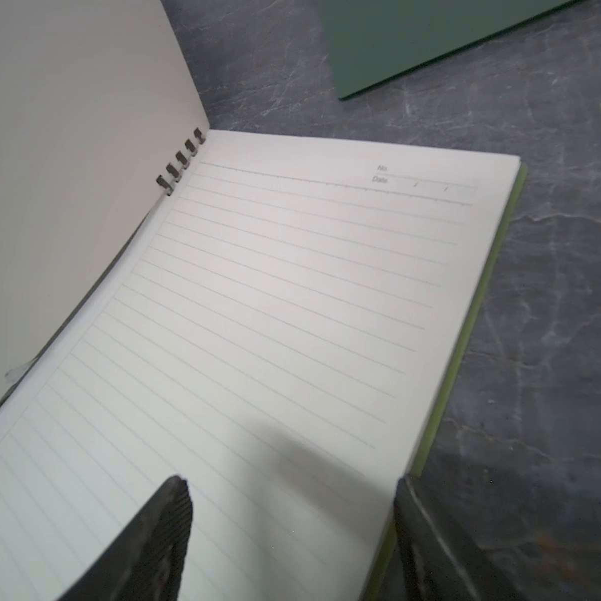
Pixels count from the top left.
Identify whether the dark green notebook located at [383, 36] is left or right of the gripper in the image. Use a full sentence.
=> Compared with the jaws, the dark green notebook located at [383, 36] is off to the right.
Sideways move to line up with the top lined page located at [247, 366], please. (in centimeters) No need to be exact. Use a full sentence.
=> The left/right gap between the gripper fingers and the top lined page located at [247, 366] measures 2 centimeters left.
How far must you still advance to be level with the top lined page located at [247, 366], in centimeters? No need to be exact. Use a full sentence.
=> Ignoring sideways offset, the top lined page located at [247, 366] is ahead of the fingertips along the gripper's axis by 5 centimeters.
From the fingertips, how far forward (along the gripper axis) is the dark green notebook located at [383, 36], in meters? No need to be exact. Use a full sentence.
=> Looking down the gripper's axis, the fingertips are behind the dark green notebook located at [383, 36] by 0.17 meters.
